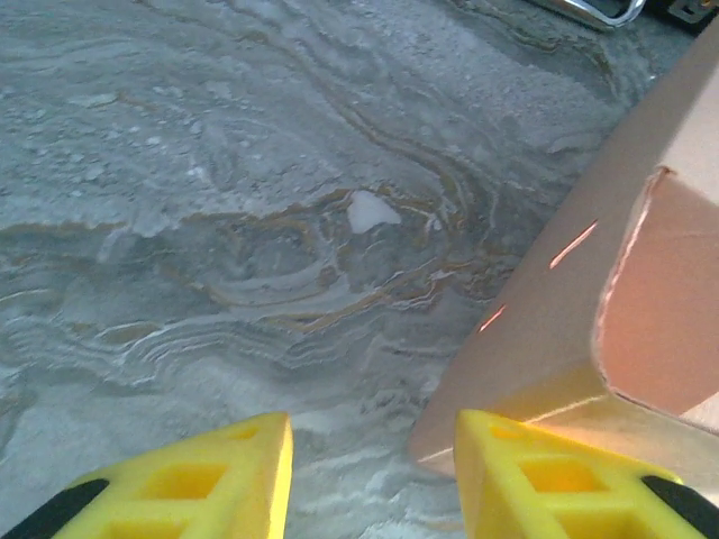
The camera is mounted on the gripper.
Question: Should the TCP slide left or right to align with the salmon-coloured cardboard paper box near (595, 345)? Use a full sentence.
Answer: Measured against the claw, the salmon-coloured cardboard paper box near (595, 345) lies right.

